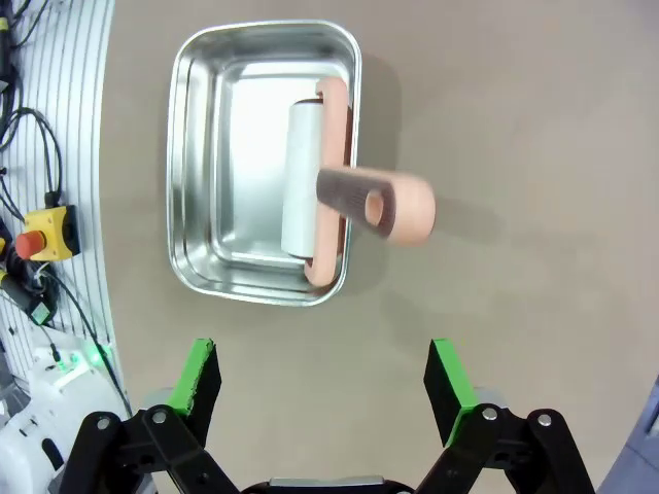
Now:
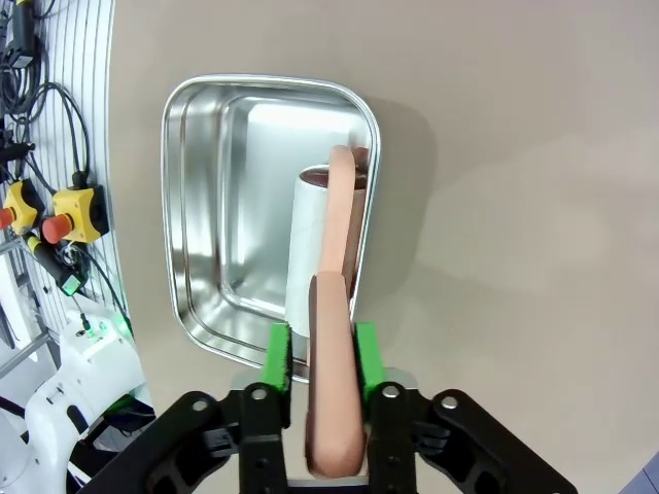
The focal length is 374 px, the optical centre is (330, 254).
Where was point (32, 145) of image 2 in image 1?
[3, 169]
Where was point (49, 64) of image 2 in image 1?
[24, 90]
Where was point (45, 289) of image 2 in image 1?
[11, 331]
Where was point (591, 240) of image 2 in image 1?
[541, 147]
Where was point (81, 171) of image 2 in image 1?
[54, 191]
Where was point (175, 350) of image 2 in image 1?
[160, 337]
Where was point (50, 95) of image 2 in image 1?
[24, 120]
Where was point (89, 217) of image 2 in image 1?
[61, 234]
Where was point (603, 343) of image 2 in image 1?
[577, 244]
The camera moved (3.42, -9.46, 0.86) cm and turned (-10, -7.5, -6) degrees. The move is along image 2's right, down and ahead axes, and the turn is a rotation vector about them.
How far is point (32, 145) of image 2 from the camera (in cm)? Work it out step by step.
Match in image 1: (3, 169)
Lens distortion: too large to triangulate
Depth by eye ≈ 46.7 cm
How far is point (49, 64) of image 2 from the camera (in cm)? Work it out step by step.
Match in image 1: (24, 90)
Lens distortion: too large to triangulate
Depth by eye ≈ 44.3 cm
